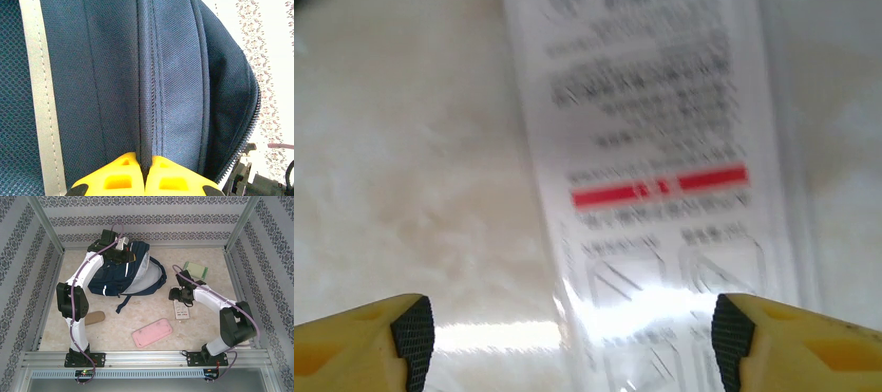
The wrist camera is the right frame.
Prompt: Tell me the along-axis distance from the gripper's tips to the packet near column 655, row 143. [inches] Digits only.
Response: 2.3

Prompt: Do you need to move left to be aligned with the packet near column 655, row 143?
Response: no

